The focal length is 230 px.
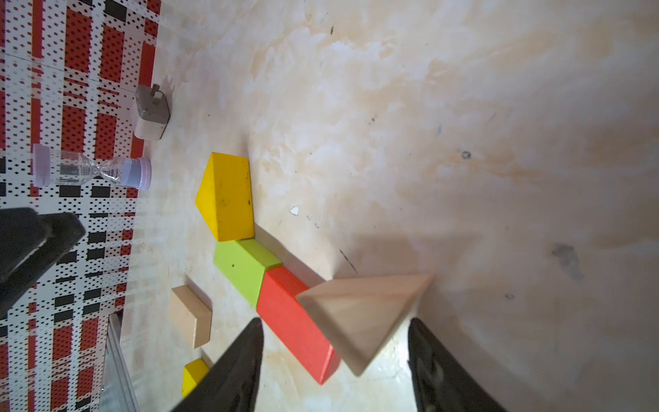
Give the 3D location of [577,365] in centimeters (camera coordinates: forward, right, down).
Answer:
(7.3, 7.8, 4.8)

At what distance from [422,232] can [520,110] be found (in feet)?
0.178

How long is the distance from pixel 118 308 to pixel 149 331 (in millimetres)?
237

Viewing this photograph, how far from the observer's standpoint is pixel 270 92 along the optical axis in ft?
0.539

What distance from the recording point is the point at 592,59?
7.1 centimetres

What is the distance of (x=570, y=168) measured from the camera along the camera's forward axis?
74 millimetres

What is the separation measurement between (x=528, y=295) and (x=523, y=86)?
0.069 m

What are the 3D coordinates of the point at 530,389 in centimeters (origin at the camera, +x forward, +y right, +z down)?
(8.0, 6.9, 6.0)

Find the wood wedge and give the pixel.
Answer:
(363, 314)

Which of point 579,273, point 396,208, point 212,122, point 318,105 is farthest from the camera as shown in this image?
point 212,122

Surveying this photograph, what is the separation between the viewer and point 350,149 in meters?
0.124

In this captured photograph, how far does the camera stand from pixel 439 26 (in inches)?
3.85

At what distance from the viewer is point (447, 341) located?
0.314 feet

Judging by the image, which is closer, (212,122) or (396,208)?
(396,208)

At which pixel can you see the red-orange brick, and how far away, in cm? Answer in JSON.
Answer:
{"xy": [296, 321], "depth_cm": 12.7}

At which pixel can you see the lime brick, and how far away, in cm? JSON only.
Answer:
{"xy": [245, 267], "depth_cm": 15.5}

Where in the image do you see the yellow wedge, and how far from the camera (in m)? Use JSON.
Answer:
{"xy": [226, 196], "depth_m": 0.160}

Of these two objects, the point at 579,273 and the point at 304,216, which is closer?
the point at 579,273

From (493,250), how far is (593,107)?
0.051m

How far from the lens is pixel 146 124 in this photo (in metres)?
0.266

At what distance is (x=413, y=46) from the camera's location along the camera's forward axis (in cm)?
10.4

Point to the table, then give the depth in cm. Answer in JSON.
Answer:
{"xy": [463, 142], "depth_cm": 9.3}
